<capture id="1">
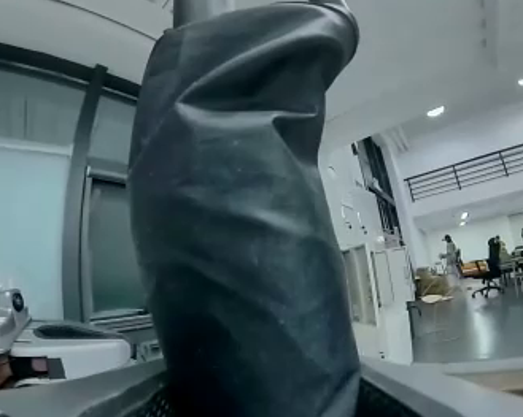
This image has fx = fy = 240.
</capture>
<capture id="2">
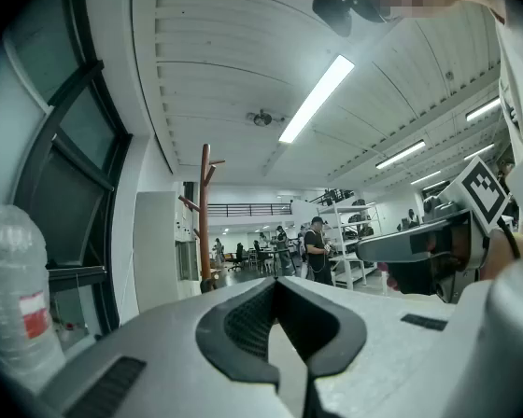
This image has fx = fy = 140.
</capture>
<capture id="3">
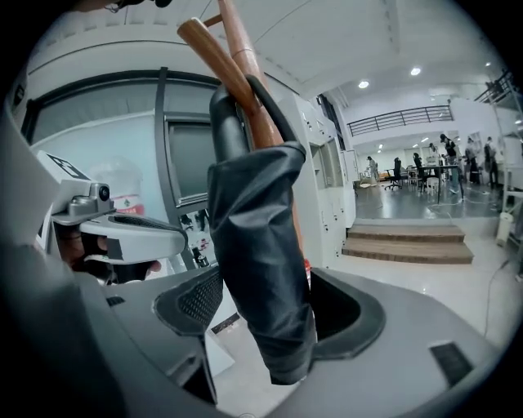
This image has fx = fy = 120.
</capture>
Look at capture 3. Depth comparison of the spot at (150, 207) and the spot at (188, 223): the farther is the spot at (188, 223).
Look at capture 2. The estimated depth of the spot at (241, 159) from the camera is 2.70 meters.
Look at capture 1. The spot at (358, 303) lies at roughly 1.15 meters from the camera.
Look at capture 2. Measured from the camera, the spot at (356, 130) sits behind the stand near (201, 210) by 1.42 meters.
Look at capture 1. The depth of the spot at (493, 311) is 2.47 meters.
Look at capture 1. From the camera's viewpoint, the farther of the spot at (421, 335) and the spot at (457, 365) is the spot at (421, 335).
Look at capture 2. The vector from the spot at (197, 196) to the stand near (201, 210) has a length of 7.40 meters.
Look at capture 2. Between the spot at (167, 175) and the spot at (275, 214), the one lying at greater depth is the spot at (275, 214).
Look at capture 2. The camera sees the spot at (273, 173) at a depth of 3.36 meters.
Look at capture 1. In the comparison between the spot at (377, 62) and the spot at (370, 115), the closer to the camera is the spot at (377, 62).
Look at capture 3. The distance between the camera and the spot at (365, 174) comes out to 4.92 meters.
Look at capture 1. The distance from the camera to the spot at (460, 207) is 5.44 meters.
